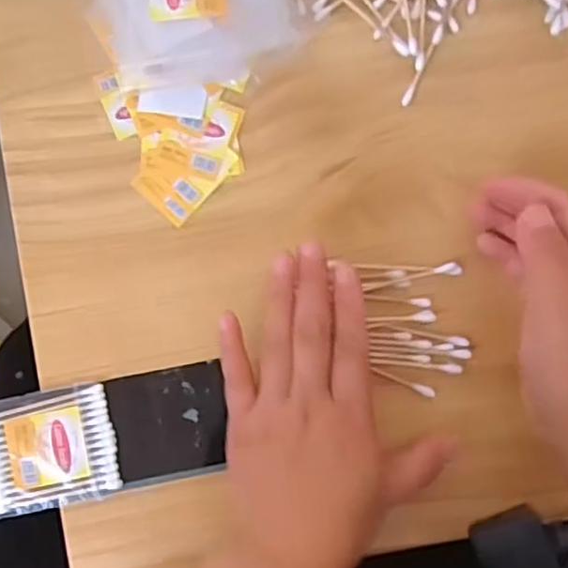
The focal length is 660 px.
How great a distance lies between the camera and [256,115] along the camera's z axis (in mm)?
392

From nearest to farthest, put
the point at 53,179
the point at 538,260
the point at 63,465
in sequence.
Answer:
the point at 538,260 < the point at 63,465 < the point at 53,179

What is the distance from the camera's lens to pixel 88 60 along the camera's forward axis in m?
0.403

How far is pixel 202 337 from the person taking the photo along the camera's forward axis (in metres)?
0.370

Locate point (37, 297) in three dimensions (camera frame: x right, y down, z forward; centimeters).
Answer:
(-14.1, 0.7, 36.7)

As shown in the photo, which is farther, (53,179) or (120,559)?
(53,179)

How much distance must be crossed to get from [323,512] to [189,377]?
0.360 feet

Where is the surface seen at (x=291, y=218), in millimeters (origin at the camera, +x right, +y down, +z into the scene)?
(3, -36, 382)

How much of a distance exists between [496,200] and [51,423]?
26.1cm

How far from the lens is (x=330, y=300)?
1.114 ft

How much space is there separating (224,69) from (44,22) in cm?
11.6

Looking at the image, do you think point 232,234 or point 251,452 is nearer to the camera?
point 251,452

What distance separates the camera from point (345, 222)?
1.258 ft

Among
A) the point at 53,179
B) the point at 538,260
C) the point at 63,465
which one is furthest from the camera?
the point at 53,179

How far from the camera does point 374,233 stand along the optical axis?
0.383 meters

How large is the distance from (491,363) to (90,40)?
0.296 metres

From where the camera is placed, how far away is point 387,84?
39.5 cm

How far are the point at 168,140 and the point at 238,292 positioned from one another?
97mm

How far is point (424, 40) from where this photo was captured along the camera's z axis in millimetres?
397

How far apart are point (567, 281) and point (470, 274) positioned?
77mm

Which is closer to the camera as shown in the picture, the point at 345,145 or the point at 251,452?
the point at 251,452

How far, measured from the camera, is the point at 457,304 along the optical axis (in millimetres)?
377

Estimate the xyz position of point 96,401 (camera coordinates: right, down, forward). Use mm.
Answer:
(-104, 65, 355)
